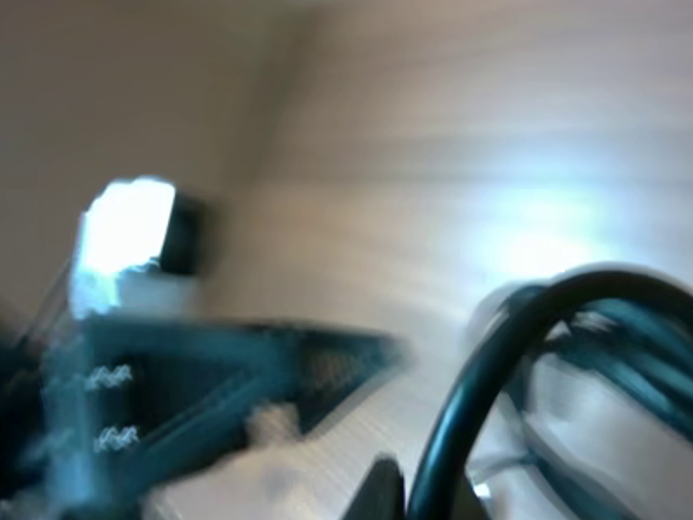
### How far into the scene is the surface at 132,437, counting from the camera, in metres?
approx. 0.198 m

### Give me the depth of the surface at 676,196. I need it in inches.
approx. 15.2 in

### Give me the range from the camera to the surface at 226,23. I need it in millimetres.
approx. 883 mm

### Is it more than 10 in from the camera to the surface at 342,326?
yes

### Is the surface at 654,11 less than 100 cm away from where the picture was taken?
yes

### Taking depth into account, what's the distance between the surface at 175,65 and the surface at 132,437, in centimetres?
approx. 75.6 cm

